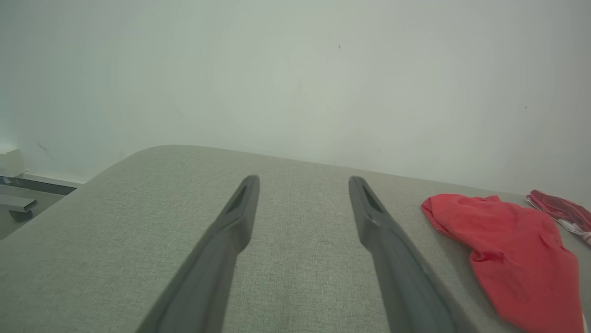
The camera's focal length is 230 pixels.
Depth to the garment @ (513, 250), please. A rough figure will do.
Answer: About 9 in.
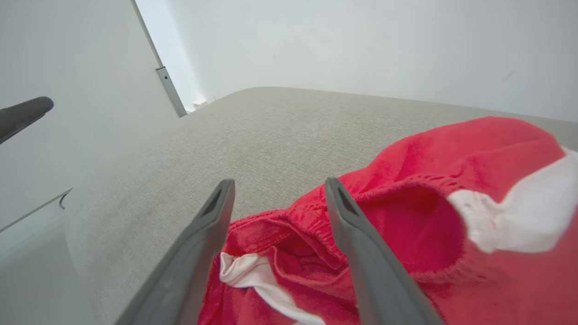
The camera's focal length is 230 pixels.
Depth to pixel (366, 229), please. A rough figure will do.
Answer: About 3 in.
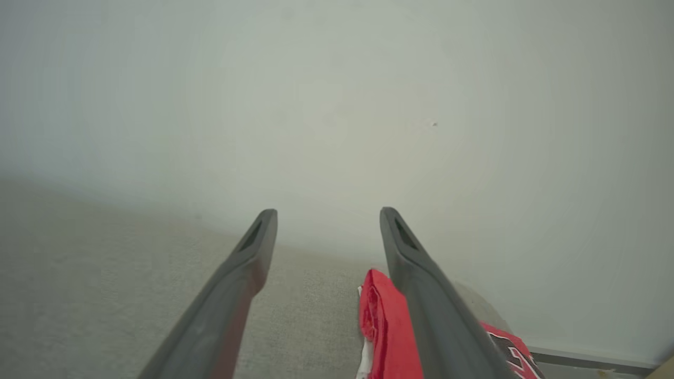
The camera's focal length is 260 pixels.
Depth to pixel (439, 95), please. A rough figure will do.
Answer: About 17 in.
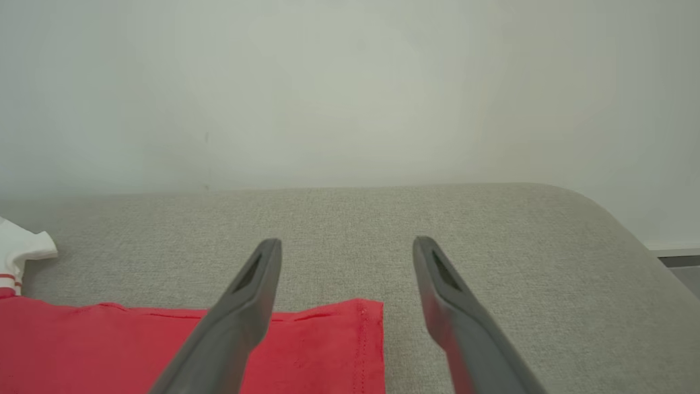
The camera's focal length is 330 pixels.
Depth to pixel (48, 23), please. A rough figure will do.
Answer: About 17 in.
